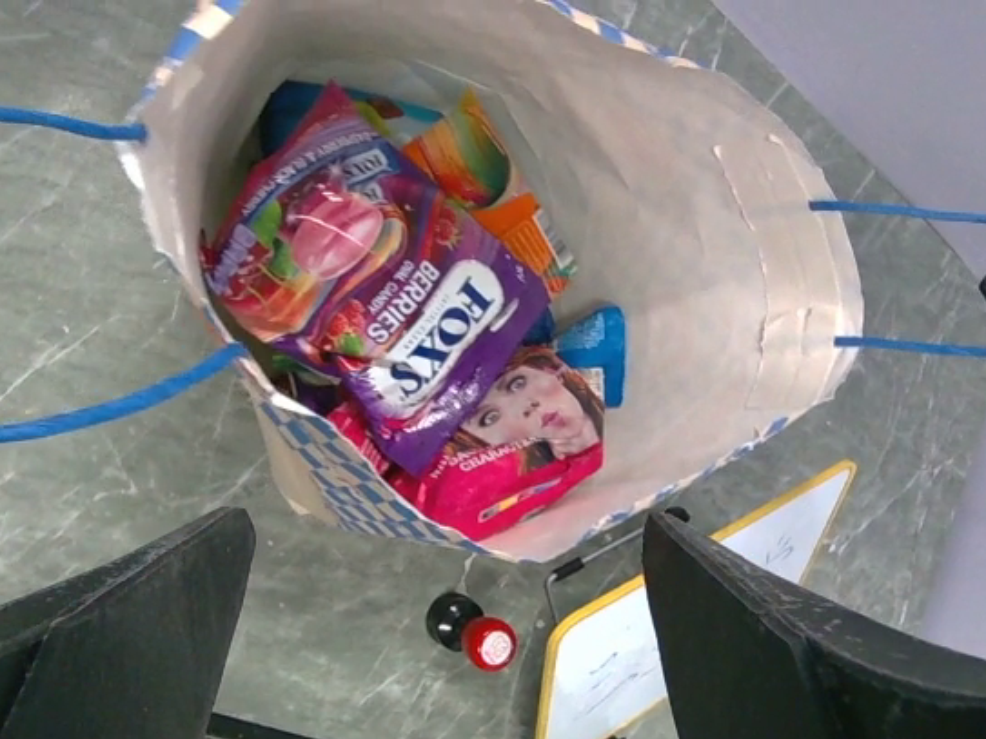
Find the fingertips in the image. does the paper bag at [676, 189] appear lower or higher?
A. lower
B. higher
B.
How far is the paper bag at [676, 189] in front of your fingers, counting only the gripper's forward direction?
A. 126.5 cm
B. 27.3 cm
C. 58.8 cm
B.
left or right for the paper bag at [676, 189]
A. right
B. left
A.
